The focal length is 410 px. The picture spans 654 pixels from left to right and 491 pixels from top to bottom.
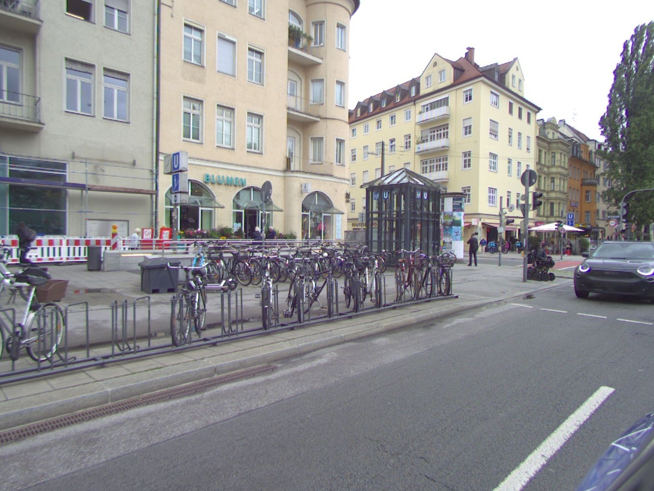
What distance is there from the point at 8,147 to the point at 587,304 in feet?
65.2

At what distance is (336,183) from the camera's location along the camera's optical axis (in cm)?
2778

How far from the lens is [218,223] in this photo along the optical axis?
72.3 feet

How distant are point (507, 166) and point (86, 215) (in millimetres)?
45022

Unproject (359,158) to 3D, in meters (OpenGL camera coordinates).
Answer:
(4.58, 12.16, -60.21)

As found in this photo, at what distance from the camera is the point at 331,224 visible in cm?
2778

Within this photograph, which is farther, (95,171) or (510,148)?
(510,148)

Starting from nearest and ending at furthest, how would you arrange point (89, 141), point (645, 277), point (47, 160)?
point (645, 277), point (47, 160), point (89, 141)

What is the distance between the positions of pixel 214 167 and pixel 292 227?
605 cm

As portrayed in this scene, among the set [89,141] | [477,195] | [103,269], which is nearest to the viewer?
[103,269]

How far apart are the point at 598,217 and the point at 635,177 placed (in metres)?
10.6

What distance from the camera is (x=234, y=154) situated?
74.4 ft

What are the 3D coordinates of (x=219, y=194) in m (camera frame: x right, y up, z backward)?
(-5.91, 2.70, -22.03)

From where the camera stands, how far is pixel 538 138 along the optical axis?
55.1m

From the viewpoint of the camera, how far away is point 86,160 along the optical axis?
17.3 m

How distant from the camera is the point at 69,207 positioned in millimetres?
16849

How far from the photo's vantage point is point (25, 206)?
50.9ft

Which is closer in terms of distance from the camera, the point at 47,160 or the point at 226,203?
the point at 47,160

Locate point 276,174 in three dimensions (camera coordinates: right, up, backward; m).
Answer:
(-3.11, 4.18, -24.81)

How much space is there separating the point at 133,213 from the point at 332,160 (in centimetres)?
1356

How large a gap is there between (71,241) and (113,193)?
3151 millimetres

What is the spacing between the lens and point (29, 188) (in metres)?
15.6
